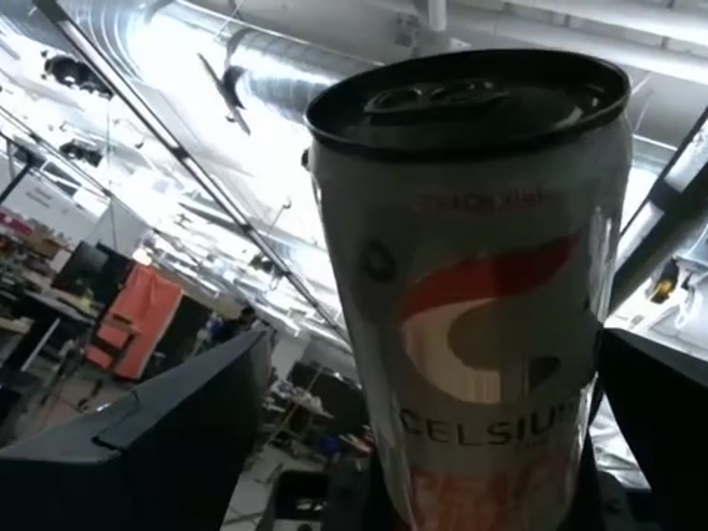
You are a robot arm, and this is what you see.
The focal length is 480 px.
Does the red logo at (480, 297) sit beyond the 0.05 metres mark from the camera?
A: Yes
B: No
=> A
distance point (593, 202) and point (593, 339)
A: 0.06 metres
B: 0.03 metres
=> B
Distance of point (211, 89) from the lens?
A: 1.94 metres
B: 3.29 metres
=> B
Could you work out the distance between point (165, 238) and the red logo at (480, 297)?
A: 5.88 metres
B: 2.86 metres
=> A
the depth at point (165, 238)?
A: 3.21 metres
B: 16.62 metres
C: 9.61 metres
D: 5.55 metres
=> D
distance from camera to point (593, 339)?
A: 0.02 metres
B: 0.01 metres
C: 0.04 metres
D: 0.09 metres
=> D
